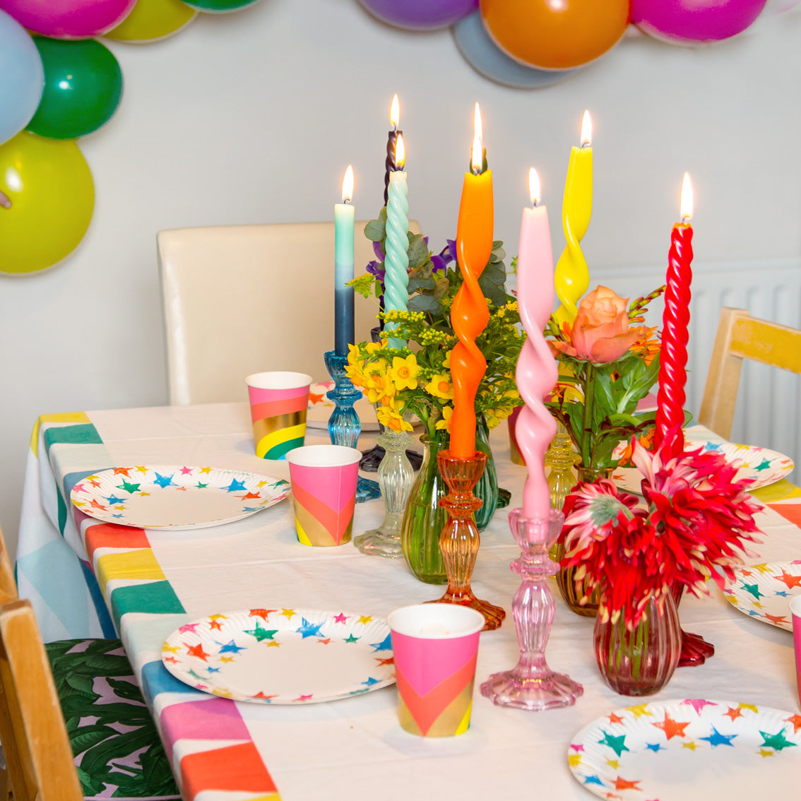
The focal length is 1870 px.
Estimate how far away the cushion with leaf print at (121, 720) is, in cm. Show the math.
Opposite edges: (89, 639), (133, 800)
Real size ≈ 16.7 cm
Apparent size = √((133 − 89)² + (800 − 639)²) = 167 px
Depth = focal length × real size ÷ apparent size = 1870 × 16.7 ÷ 167 = 187.0 cm
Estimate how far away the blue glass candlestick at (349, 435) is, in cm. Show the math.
Opposite edges: (333, 350), (361, 502)
Real size ≈ 16.6 cm
Apparent size = √((361 − 333)² + (502 − 350)²) = 155 px
Depth = focal length × real size ÷ apparent size = 1870 × 16.6 ÷ 155 = 200.3 cm
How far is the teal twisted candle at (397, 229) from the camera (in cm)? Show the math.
Opposite edges: (397, 137), (397, 348)
Real size ≈ 19.5 cm
Apparent size = 348 − 137 = 211 px
Depth = focal length × real size ÷ apparent size = 1870 × 19.5 ÷ 211 = 172.8 cm
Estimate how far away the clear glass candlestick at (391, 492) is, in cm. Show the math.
Opposite edges: (395, 431), (377, 555)
Real size ≈ 12.1 cm
Apparent size = √((395 − 377)² + (555 − 431)²) = 125 px
Depth = focal length × real size ÷ apparent size = 1870 × 12.1 ÷ 125 = 181.0 cm
